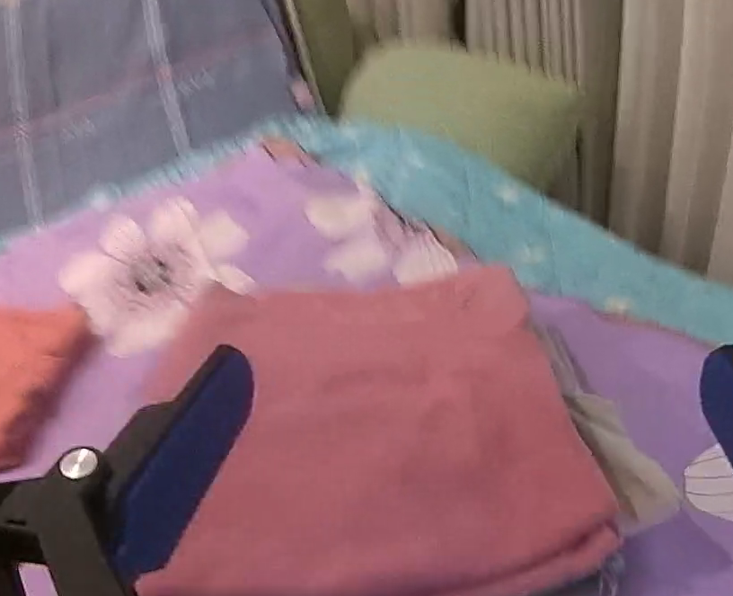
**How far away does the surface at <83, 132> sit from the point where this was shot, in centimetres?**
91.0 cm.

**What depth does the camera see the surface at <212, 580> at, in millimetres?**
168 mm.

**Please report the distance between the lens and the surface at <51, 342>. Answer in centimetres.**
44.3 cm.

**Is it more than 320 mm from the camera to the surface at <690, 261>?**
Yes.

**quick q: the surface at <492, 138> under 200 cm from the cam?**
Yes.

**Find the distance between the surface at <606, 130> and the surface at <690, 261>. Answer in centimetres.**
25.8 cm.

